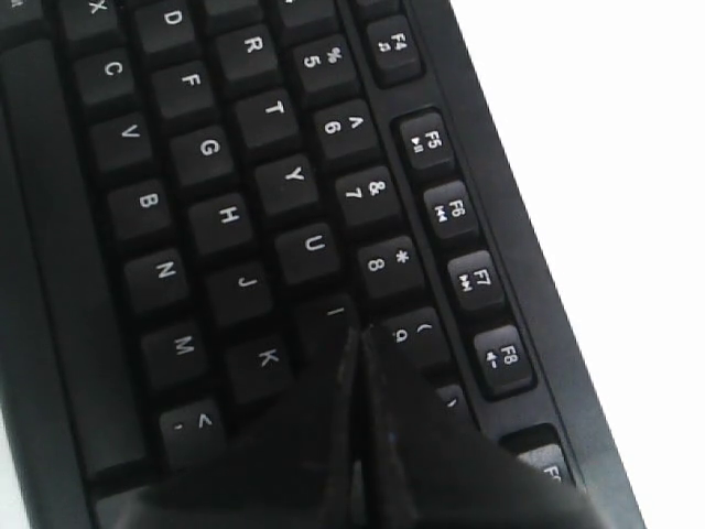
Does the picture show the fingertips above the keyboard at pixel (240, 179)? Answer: No
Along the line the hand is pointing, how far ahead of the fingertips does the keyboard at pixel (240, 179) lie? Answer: 40 mm
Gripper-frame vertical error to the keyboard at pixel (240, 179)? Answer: Up 39 mm
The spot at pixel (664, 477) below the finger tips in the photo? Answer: Yes
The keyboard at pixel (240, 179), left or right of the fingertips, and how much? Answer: Left 30 mm
